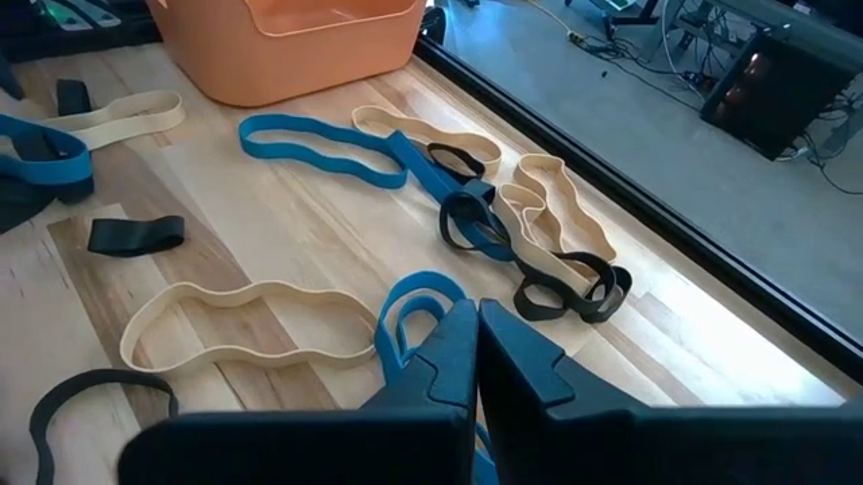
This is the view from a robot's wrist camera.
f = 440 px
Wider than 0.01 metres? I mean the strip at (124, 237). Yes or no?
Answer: yes
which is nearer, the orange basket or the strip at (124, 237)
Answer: the strip
